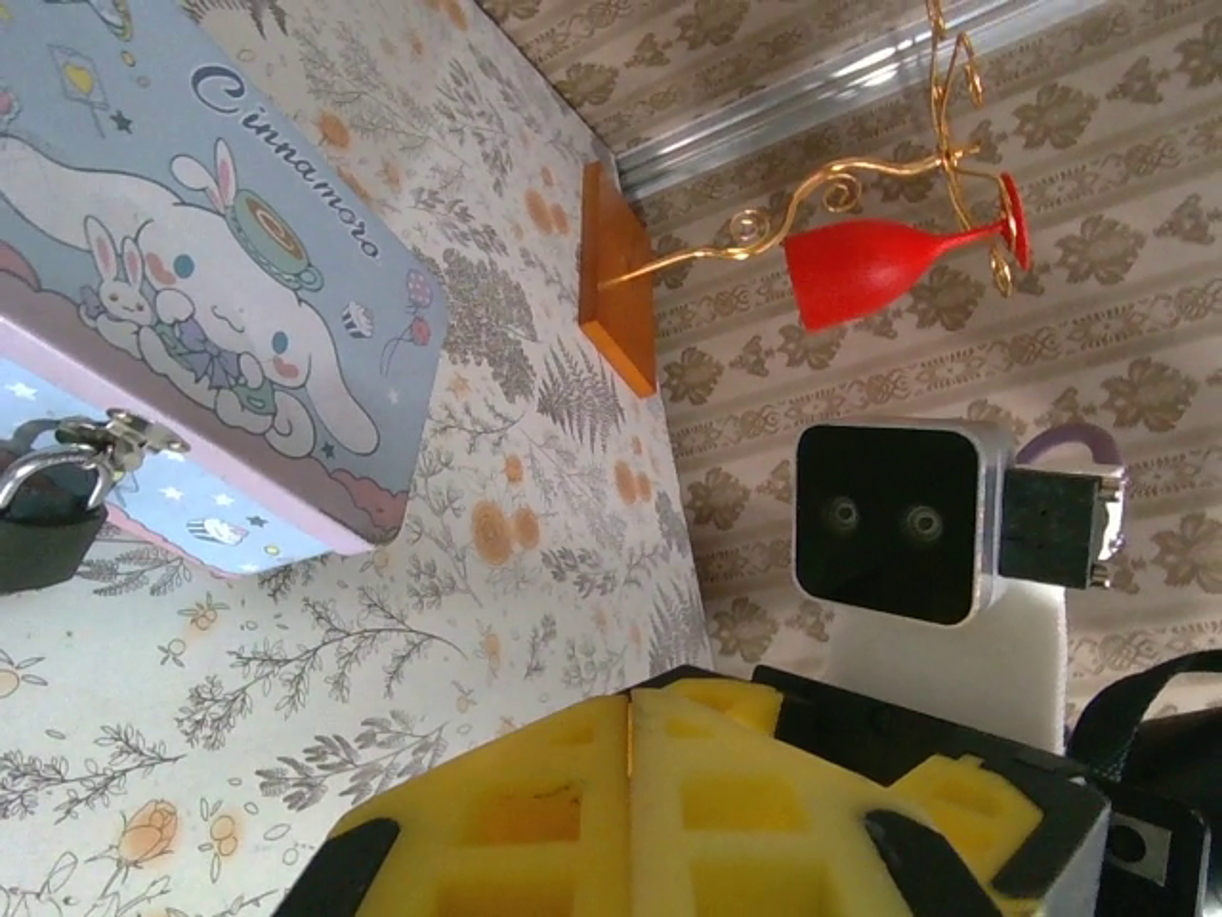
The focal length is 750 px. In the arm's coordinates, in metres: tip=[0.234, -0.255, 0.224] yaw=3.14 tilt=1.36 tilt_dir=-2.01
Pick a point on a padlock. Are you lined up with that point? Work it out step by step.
Padlock: at (41, 520)
Where the gripper would land if lowered straight down: left of the picture
Offset right in the picture ≈ -0.006 m (as if seen from straight overhead; perspective puts the point's pixel right of the landing spot)
Offset up in the picture ≈ 0.079 m
Picture right, in the arm's axes = (cos(yaw), sin(yaw)) = (cos(3.14), sin(3.14)) = (-1.000, 0.002)
Picture up, in the arm's axes = (-sin(yaw), cos(yaw)) = (-0.002, -1.000)
Move = offset right · picture right + offset up · picture up = -0.006 · (-1.000, 0.002) + 0.079 · (-0.002, -1.000) = (0.006, -0.079) m
Goal = tip + move = (0.234, -0.255) + (0.006, -0.079) = (0.240, -0.334) m
Distance to move = √(0.006² + (-0.079)²) = 0.079 m
Lined up (within 0.02 m)? 0.079 ≥ 0.02, so no
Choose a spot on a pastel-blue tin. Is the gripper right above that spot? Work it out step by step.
Pastel-blue tin: at (212, 249)
Where the gripper would land if lowered straight down: left of the picture
Offset right in the picture ≈ -0.018 m (as if seen from straight overhead; perspective puts the point's pixel right of the landing spot)
Offset up in the picture ≈ 0.153 m
Picture right, in the arm's axes = (cos(yaw), sin(yaw)) = (cos(3.14), sin(3.14)) = (-1.000, 0.002)
Picture up, in the arm's axes = (-sin(yaw), cos(yaw)) = (-0.002, -1.000)
Move = offset right · picture right + offset up · picture up = -0.018 · (-1.000, 0.002) + 0.153 · (-0.002, -1.000) = (0.018, -0.153) m
Goal = tip + move = (0.234, -0.255) + (0.018, -0.153) = (0.252, -0.408) m
Distance to move = √(0.018² + (-0.153)²) = 0.154 m
Lined up (within 0.02 m)? 0.154 ≥ 0.02, so no
